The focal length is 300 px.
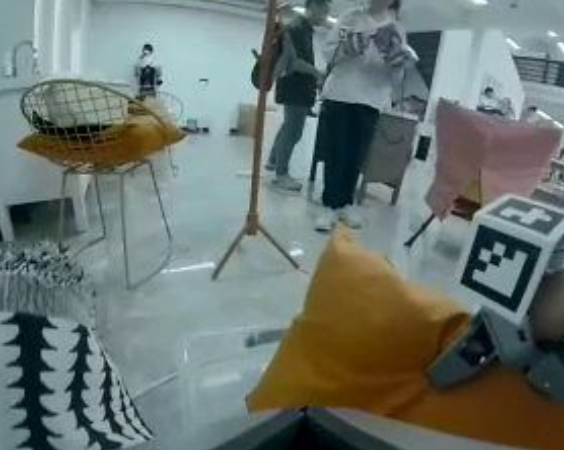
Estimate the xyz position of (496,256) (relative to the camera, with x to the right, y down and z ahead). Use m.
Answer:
(0.154, 0.019, 0.191)

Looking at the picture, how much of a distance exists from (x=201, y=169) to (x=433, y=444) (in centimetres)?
317.6

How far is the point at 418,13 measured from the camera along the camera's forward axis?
4430 millimetres

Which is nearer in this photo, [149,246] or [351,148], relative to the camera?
[149,246]

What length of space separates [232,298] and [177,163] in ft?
8.027

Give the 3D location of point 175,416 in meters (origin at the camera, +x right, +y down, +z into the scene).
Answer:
(-0.267, 0.457, 0.638)

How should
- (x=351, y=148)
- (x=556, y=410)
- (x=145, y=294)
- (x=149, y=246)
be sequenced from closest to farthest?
(x=556, y=410) → (x=145, y=294) → (x=149, y=246) → (x=351, y=148)

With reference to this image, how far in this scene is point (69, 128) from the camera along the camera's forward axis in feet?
2.890

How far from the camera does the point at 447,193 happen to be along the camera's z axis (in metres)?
1.564

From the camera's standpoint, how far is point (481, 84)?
173.46 inches

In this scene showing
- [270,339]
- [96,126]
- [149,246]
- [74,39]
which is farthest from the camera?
[74,39]

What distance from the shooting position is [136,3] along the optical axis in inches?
172.45

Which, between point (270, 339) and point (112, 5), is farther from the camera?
point (112, 5)

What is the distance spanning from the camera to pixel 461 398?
223 millimetres

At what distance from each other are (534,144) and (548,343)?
146.8 cm

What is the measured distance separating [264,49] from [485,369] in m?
1.185

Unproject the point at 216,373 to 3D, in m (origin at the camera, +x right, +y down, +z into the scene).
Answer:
(-0.122, 0.266, 0.507)

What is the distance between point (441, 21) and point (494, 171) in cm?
477.2

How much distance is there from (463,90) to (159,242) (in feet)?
17.532

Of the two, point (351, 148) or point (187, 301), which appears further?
point (351, 148)

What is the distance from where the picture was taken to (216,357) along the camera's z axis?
1.725ft

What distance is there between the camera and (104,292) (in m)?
1.063

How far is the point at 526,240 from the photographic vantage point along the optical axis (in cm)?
17.3
